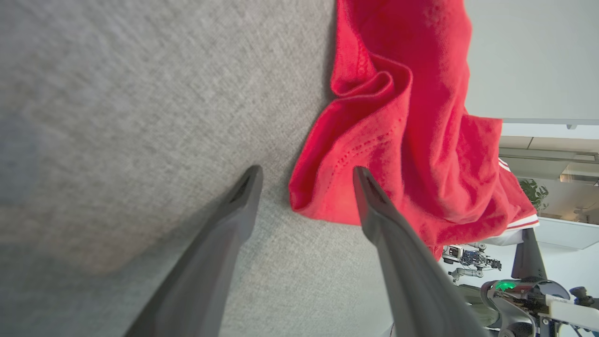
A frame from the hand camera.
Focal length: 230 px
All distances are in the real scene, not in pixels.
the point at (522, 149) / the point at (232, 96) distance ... 441.4 cm
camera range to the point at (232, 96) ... 6.5 cm
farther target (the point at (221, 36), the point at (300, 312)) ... the point at (300, 312)
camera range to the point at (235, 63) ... 6.3 cm
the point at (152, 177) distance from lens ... 5.6 cm
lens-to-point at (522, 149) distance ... 313.0 cm
